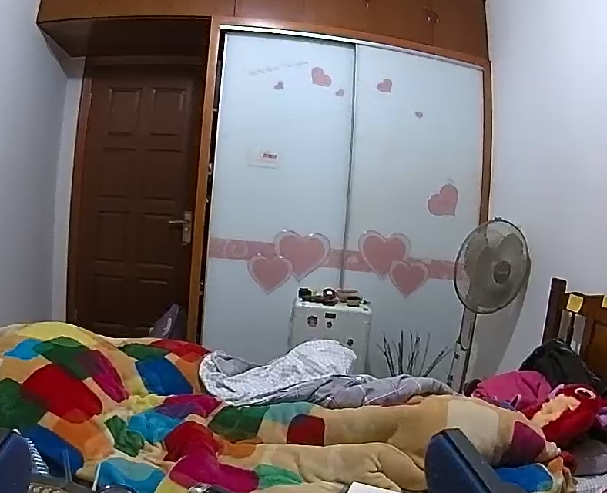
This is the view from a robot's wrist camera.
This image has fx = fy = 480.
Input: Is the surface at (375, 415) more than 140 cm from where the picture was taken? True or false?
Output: false
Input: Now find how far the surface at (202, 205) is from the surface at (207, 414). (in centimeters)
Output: About 145 cm.
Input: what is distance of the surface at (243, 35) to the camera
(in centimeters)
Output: It's roughly 235 cm from the lens.
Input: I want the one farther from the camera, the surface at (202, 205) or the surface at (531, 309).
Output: It's the surface at (202, 205).
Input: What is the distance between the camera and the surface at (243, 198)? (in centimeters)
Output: The camera is 238 cm from the surface at (243, 198).
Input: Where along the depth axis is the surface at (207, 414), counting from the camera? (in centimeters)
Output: 102 cm or so.
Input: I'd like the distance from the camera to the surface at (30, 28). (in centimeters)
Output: Maybe 208 cm.
